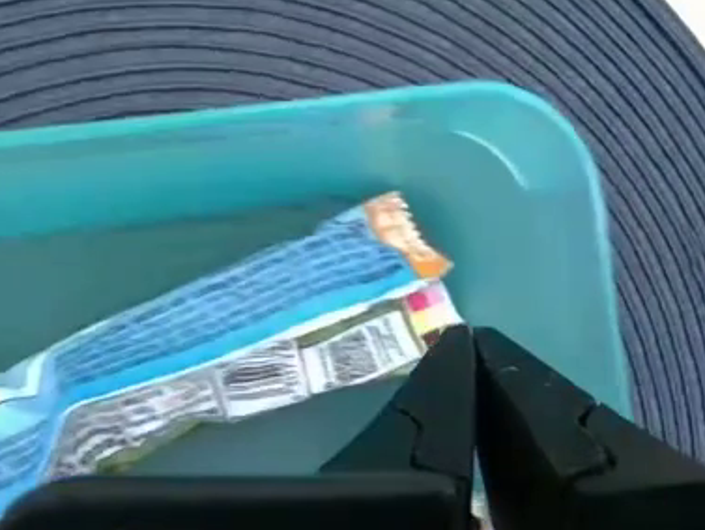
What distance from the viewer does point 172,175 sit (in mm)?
147

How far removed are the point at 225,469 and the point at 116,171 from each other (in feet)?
0.245

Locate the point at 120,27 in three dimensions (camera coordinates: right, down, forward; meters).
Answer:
(-0.055, -0.057, 0.148)

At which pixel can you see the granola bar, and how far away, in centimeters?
(186, 366), 13.2 centimeters

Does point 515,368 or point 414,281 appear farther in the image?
point 414,281

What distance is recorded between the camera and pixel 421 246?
144 millimetres

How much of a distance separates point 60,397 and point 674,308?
16.2 cm

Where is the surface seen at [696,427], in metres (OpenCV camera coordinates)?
(0.104, 0.049, 0.175)

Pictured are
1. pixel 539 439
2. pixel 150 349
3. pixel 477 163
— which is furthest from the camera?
pixel 477 163

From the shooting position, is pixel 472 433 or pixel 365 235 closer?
pixel 472 433

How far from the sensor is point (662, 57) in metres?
0.176

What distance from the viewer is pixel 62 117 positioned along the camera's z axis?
14.6 cm

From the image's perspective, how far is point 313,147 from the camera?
0.491 feet

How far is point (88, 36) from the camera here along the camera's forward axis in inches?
5.82

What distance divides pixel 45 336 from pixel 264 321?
0.171 ft

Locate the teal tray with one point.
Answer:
(561,188)

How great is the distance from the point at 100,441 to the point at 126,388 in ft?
0.037

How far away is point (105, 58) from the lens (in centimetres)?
14.8

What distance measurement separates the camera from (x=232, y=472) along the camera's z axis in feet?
0.509
